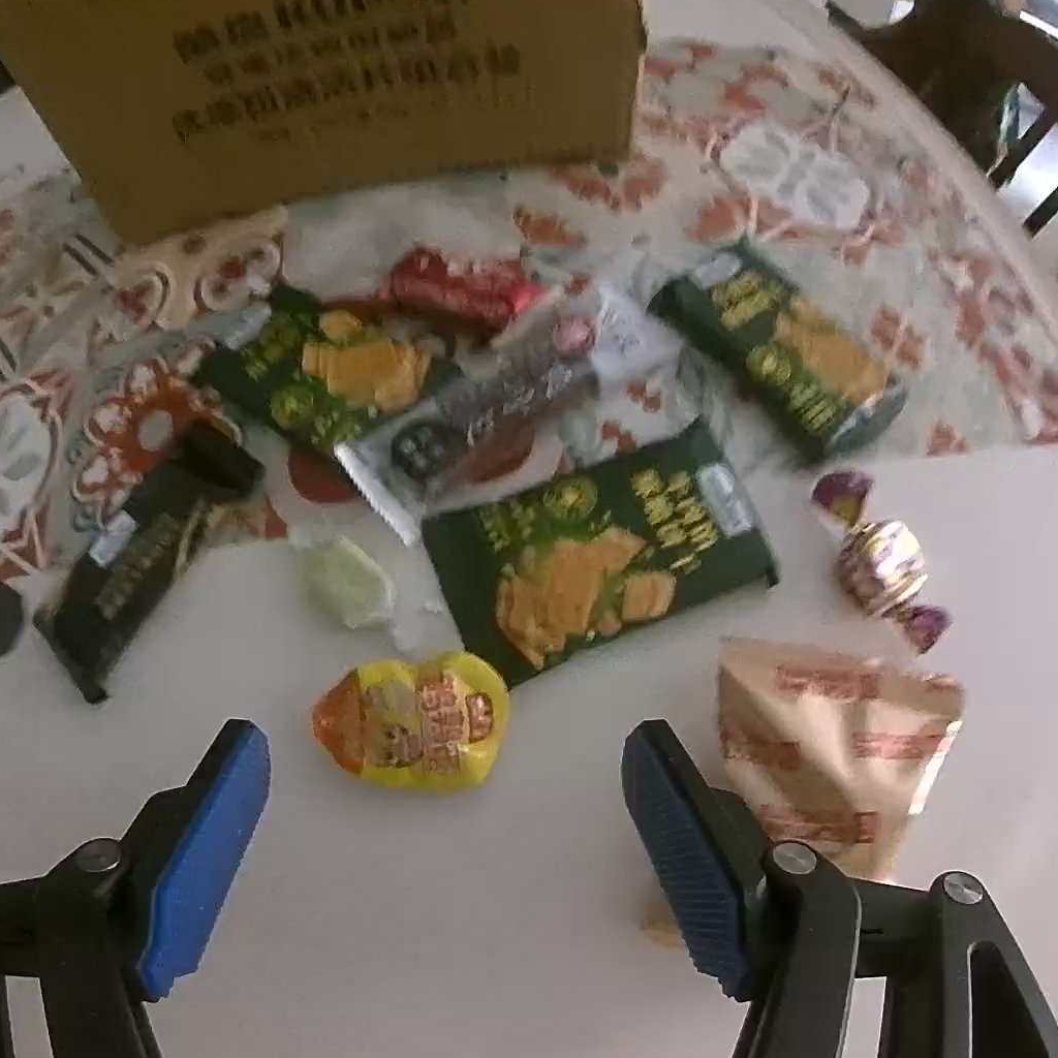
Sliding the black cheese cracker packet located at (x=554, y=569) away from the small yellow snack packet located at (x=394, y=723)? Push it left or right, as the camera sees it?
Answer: right
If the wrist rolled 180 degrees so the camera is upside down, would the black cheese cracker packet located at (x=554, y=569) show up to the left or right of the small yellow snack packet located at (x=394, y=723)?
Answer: left
